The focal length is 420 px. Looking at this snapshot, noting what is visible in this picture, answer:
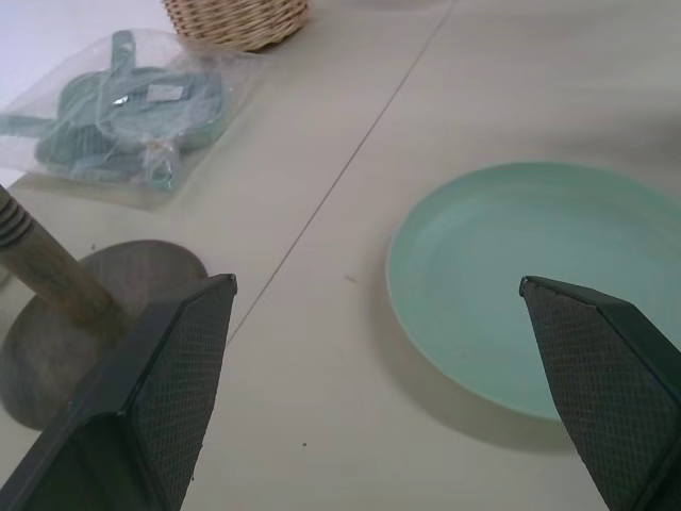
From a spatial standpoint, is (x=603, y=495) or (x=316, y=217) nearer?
(x=603, y=495)

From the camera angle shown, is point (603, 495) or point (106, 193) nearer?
point (603, 495)

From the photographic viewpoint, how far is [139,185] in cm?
38.6

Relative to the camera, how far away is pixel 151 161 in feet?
1.258

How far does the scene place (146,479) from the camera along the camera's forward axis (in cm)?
6.1

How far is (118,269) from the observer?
327 mm

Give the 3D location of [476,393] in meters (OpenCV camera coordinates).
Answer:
(0.066, 0.066, 0.206)

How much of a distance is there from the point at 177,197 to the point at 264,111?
145 millimetres

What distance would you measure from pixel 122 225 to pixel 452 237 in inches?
11.41

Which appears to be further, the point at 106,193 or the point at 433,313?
the point at 106,193

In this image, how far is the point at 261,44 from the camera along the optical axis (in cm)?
53.9

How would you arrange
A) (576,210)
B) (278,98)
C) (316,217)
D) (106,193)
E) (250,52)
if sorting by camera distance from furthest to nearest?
1. (250,52)
2. (278,98)
3. (106,193)
4. (316,217)
5. (576,210)

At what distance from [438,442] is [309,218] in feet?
0.636

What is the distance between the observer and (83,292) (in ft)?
0.912

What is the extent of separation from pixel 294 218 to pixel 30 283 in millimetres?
182

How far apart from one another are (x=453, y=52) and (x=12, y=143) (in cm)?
49.8

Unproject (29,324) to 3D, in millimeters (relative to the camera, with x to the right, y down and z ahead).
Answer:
(-229, 48, 305)

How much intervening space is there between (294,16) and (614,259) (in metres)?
0.496

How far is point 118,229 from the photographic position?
37.8cm

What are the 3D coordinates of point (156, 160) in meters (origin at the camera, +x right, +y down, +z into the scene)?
(-0.168, -0.090, 0.382)

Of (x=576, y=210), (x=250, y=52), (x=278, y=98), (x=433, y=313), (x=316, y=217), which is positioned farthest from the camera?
(x=250, y=52)

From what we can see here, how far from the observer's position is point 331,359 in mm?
253

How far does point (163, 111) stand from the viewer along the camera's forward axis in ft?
1.404
